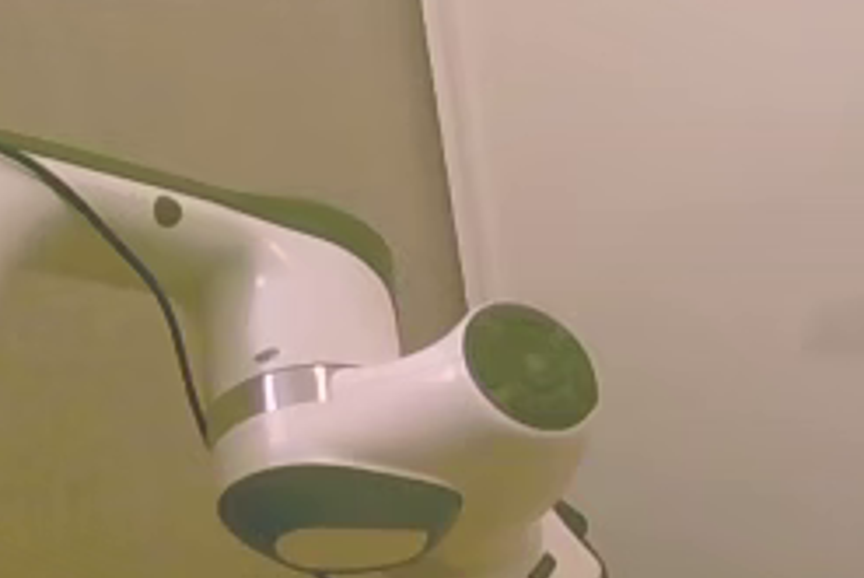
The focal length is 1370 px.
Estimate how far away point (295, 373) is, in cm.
61.1
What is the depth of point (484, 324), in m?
0.62
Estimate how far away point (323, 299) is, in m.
0.63
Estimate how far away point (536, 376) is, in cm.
61.3
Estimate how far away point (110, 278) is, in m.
0.62
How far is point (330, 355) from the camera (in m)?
0.62
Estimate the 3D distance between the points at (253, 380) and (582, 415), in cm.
14.8
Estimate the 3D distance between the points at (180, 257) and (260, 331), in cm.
4.9
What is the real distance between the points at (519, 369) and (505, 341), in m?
0.01
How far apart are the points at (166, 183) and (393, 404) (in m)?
0.14
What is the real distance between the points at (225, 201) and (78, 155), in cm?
7.3
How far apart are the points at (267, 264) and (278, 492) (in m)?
0.11
